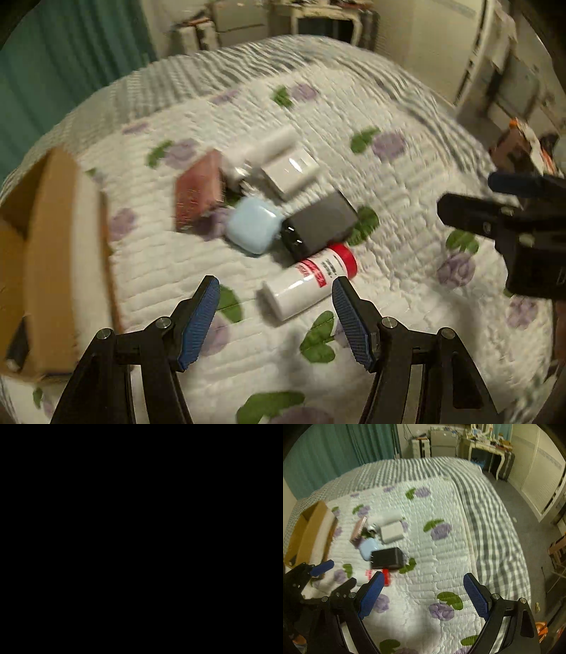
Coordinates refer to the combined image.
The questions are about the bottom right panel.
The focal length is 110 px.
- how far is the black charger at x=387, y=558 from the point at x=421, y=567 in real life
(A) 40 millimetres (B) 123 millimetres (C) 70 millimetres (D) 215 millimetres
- C
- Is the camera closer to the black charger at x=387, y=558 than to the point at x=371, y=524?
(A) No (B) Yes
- B
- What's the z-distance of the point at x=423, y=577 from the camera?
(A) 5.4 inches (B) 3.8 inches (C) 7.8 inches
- C
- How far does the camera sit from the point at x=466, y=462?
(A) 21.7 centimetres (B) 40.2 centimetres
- B
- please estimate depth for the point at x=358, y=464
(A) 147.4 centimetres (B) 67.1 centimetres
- A
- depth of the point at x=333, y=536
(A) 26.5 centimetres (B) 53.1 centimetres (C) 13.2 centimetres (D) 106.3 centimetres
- A
